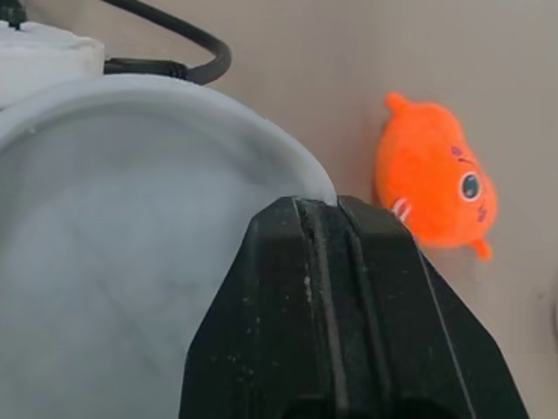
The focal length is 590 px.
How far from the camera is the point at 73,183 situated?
0.312ft

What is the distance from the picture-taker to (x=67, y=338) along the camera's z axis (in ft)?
0.311

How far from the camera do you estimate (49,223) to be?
9.4cm

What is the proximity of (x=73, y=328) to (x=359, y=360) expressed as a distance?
5.3cm

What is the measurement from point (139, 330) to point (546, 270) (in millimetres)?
398

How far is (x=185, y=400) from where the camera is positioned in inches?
2.44

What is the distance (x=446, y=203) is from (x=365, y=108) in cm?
7.9

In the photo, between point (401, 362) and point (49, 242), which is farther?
point (49, 242)

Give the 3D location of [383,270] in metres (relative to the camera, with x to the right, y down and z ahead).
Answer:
(0.012, 0.007, 0.070)

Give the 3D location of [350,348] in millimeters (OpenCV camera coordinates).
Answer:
(7, 15, 64)

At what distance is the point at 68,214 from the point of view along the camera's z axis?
9.6 cm

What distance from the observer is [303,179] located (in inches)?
4.01

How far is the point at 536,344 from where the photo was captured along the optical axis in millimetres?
405

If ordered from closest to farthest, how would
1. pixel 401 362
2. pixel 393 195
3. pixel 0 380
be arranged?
1. pixel 401 362
2. pixel 0 380
3. pixel 393 195

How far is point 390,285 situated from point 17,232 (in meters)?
0.058

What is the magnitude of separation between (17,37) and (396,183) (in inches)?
8.72

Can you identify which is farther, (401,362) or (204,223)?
(204,223)

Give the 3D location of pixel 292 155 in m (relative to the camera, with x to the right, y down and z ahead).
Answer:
(0.002, -0.009, 0.101)

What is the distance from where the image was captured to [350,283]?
70 mm

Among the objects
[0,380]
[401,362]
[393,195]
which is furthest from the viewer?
[393,195]

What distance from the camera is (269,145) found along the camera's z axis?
10.0 cm
